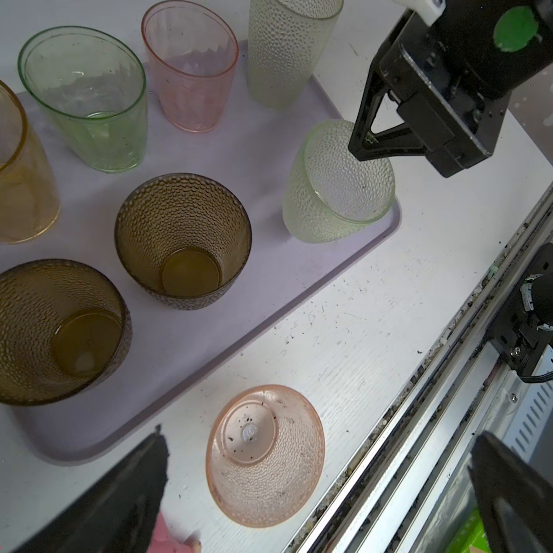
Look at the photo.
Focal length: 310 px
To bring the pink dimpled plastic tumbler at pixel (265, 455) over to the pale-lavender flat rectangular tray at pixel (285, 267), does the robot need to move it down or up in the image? Up
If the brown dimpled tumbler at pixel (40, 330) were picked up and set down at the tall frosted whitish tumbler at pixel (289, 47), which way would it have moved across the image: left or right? Right
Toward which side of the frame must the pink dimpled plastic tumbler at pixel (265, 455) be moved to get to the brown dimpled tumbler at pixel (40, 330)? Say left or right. Left
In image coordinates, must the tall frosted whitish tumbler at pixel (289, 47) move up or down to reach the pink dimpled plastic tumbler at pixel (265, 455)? Down
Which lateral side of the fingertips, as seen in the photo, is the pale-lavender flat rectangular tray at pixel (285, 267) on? Left
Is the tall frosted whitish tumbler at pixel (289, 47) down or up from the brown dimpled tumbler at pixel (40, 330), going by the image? Up
